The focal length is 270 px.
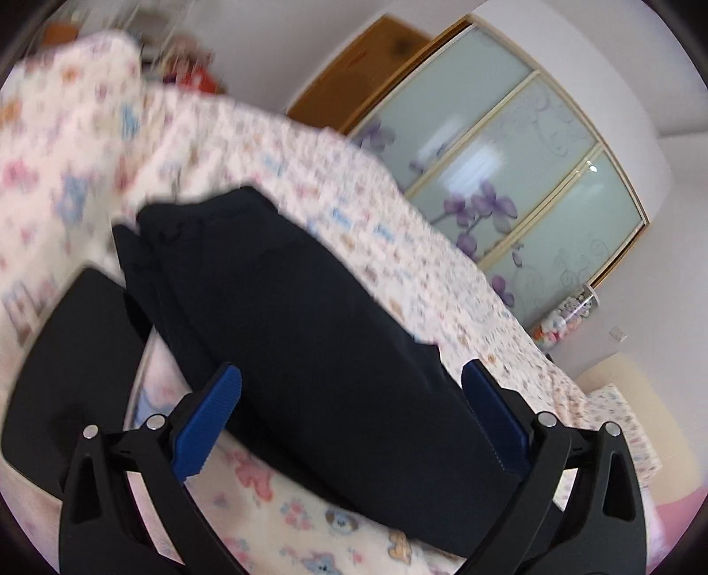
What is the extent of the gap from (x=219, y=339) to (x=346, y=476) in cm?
10.8

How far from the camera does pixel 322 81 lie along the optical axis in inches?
94.59

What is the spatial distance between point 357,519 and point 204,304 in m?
0.166

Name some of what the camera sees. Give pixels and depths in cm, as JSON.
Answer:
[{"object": "dark pants", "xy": [282, 319], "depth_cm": 17.3}, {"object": "fleece blanket", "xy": [274, 509], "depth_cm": 10.1}, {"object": "wardrobe", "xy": [509, 186], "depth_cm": 179.1}]

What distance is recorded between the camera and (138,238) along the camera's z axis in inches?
5.51

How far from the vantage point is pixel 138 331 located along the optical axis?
0.385 feet

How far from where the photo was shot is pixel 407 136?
6.337ft

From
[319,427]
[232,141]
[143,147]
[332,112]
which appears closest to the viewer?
[319,427]

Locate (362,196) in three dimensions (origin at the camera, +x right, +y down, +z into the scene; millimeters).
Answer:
(23, -237, 667)

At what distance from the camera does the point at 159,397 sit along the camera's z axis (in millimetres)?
104

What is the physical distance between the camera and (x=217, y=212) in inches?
7.75

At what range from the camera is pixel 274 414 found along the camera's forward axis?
0.136m

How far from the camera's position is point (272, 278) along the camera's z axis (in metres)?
0.190

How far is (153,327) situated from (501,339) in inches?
38.52

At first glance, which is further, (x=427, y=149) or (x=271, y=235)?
(x=427, y=149)

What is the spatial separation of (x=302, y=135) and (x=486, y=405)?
0.666m

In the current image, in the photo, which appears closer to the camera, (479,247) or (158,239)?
(158,239)

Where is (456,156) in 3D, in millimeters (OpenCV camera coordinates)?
(814, -1053, 1862)
